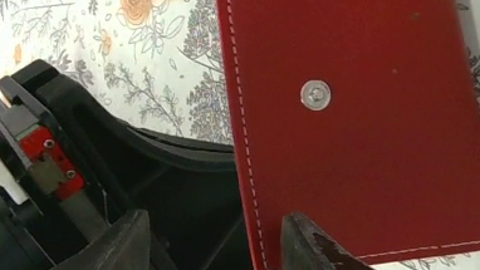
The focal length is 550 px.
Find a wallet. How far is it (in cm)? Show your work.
Pixel: (362, 157)
Opposite edges: (228, 105), (469, 67)
Apparent span = √((469 − 228)² + (105 − 67)²) = 244 px
Physical span ≈ 7.5 cm
Depth = focal length × physical span ÷ apparent span = 550 × 7.5 ÷ 244 = 16.9 cm
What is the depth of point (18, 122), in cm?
14.2
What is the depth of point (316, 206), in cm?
15.9
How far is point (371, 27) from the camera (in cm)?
16.4
